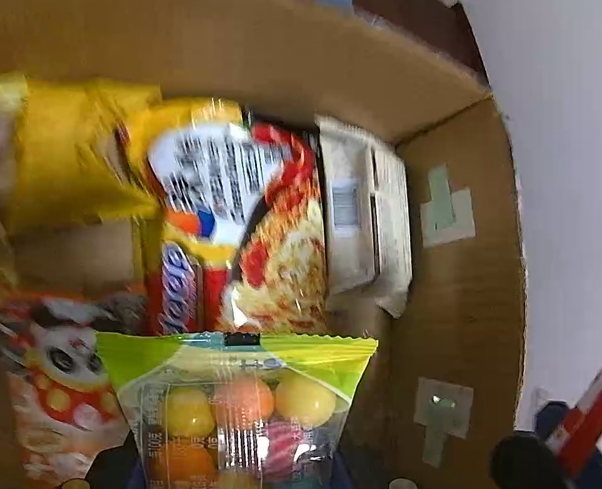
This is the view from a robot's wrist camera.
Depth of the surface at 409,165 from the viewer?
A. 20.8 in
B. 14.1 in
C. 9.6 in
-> C.
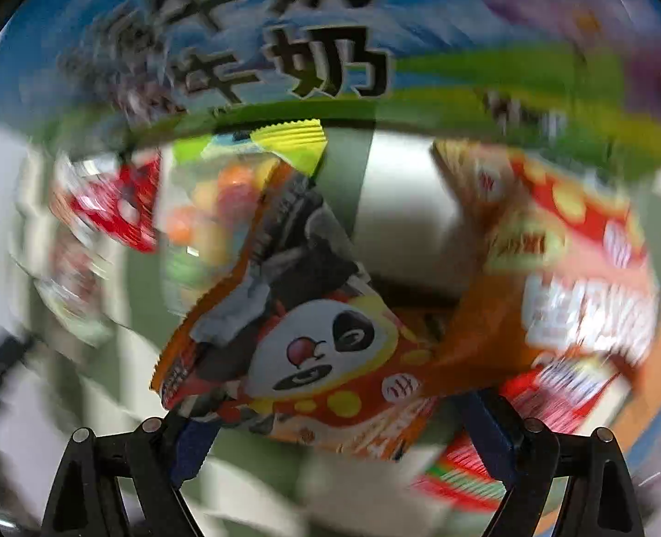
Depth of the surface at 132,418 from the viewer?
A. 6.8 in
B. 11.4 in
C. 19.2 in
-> A.
